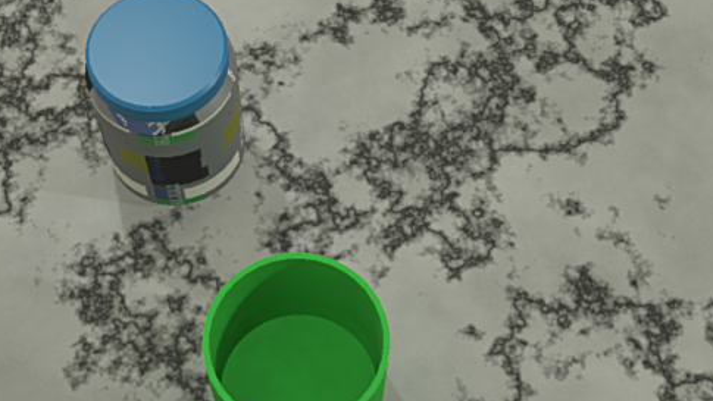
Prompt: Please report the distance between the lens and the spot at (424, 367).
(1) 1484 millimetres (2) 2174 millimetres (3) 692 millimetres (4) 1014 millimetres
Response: (3)

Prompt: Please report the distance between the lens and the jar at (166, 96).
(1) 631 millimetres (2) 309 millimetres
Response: (1)

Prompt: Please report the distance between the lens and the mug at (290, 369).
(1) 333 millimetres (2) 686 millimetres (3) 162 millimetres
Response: (2)

